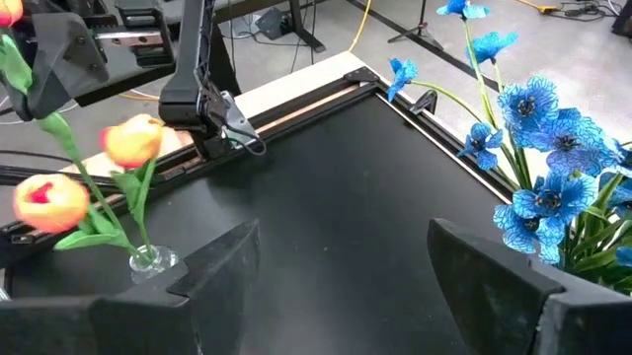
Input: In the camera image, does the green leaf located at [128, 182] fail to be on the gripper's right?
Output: Yes
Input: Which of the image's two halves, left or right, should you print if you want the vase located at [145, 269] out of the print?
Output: Right
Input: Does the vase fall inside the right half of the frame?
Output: No
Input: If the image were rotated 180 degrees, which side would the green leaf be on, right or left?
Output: Right
